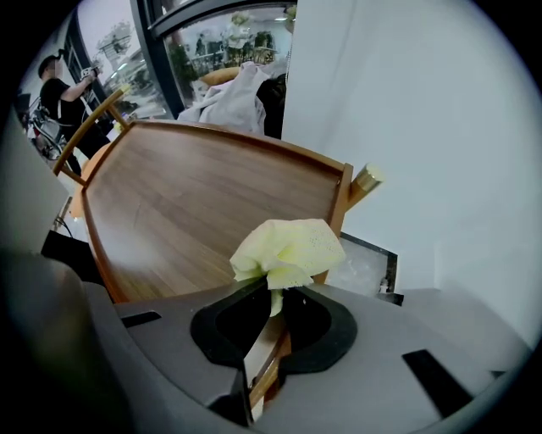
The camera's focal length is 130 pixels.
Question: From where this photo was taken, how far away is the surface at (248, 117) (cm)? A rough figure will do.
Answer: 31 cm

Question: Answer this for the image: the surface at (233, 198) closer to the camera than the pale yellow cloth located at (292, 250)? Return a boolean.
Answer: False

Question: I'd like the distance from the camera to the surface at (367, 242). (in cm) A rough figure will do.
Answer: 75 cm

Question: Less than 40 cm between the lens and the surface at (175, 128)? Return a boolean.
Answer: True

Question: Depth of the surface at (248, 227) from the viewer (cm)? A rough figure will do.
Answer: 13 cm

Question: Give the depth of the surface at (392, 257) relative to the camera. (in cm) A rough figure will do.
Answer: 81 cm

